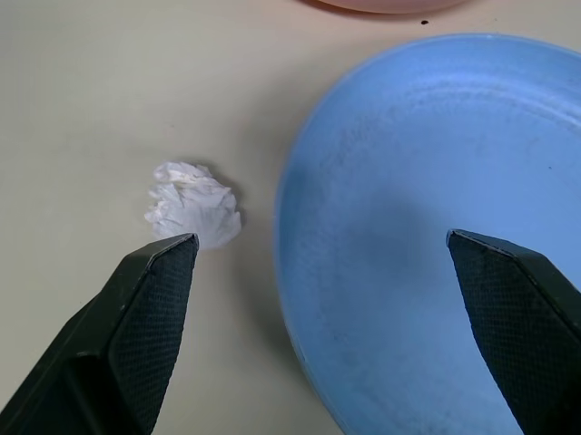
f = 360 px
### Calculate the distance from the spot at (545, 362) to the spot at (107, 190). Use mm. A rough figure will do.
Around 160mm.

### Calculate the distance from the spot at (515, 55) to the spot at (512, 215). Use mm. A rough figure will do.
Around 79mm.

### Calculate the distance from the spot at (149, 114) to the spot at (565, 72). Use mm. A rough figure will do.
Around 201mm.

### From the viewpoint of this shot, is the spot at (107, 190) under 320mm away?
Yes.

### How far does the spot at (515, 55) lie from the point of view of this shot (mm)? A rough figure will do.
Around 173mm.

### How far away does the spot at (512, 215) sit from the point where this was shot (mm)? A rough figure will do.
Around 160mm.

